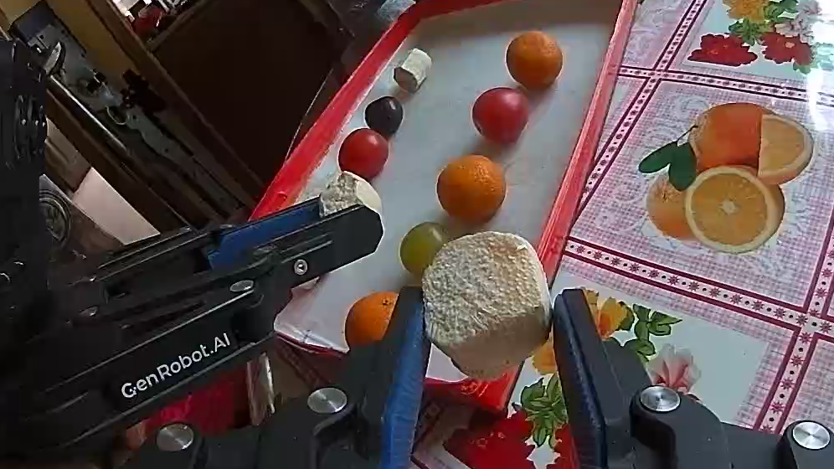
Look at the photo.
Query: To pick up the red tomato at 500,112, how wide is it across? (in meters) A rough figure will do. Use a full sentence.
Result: The estimated width of the red tomato at 500,112 is 0.03 m.
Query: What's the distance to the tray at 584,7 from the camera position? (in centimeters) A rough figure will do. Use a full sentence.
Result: The range from the camera to the tray at 584,7 is 36 cm.
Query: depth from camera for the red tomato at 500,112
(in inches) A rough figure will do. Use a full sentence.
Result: The camera sees the red tomato at 500,112 at a depth of 11 in.
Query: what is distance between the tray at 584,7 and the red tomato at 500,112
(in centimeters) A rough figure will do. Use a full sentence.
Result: The vector from the tray at 584,7 to the red tomato at 500,112 has a length of 13 cm.
